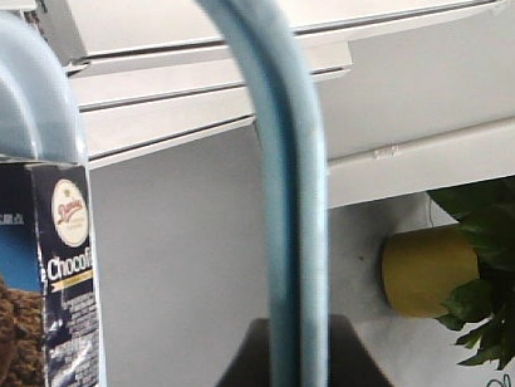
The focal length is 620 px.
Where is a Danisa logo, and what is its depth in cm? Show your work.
Pixel: (69, 211)
Endpoints: (61, 180), (78, 245)
Apparent size = √((78 − 61)² + (245 − 180)²) = 67 px
True size ≈ 2.4 cm
Depth = focal length × true size / apparent size = 620 × 2.4 / 67 = 22.2 cm
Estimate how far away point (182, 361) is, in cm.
121.6
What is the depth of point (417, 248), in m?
1.692
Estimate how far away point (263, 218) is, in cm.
148.0
